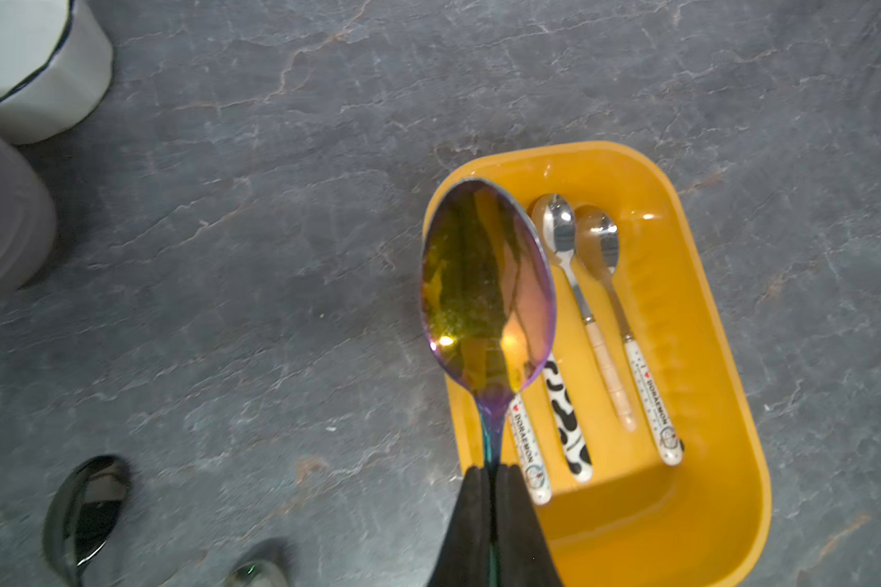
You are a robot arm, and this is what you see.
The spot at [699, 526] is 3.5 cm above the work surface.
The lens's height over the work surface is 25.8 cm.
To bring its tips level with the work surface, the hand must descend 15.4 cm.
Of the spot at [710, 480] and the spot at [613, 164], the spot at [613, 164] is higher.
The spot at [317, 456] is 0.0 cm above the work surface.
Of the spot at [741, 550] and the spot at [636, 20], the spot at [636, 20] is lower.
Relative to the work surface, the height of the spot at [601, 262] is 1.8 cm.
